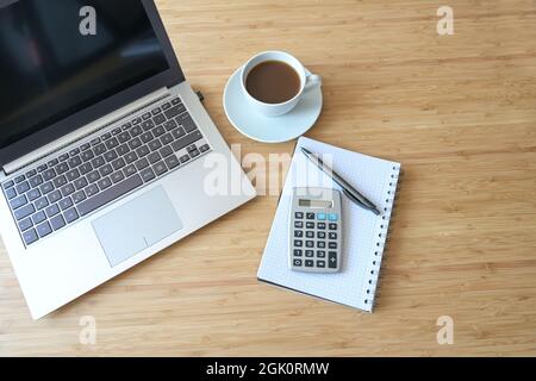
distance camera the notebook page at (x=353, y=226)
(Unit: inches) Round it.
Approximately 41 inches.
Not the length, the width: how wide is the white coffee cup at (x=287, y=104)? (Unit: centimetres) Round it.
About 9 centimetres.
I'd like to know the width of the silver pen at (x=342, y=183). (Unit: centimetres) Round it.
Around 1 centimetre across.
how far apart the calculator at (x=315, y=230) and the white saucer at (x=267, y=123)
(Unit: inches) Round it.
They're about 7 inches apart.
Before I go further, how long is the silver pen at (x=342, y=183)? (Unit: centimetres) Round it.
Estimated 14 centimetres.
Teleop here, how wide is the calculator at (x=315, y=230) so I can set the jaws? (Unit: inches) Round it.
My estimate is 3 inches.
